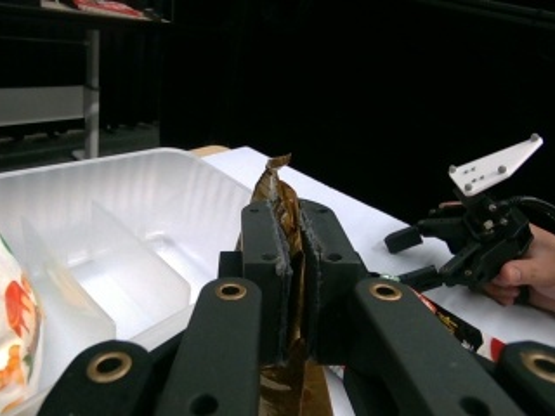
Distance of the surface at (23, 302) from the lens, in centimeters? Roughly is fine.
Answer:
Close to 20 cm.
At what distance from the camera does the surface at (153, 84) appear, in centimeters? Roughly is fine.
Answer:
Somewhere near 217 cm.
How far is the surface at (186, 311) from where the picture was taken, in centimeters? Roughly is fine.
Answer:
24 cm or so.
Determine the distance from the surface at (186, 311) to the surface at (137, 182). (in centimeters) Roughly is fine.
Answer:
Somewhere around 14 cm.
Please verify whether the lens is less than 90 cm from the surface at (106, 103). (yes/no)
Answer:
No
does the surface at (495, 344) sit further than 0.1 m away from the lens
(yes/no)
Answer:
Yes
